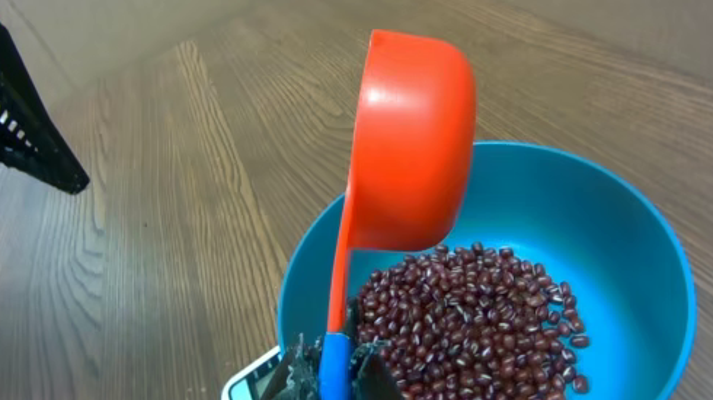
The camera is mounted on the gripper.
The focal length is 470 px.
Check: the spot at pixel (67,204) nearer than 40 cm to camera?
no

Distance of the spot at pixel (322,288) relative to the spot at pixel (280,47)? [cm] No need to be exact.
Roughly 54 cm.

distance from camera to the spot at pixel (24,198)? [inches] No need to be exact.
Close to 24 in.

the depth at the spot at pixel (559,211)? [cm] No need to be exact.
25 cm or so.

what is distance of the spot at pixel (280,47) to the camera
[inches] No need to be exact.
The camera is 28 in from the spot at pixel (280,47).

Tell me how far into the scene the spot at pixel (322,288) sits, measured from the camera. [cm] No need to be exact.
25 cm, roughly.

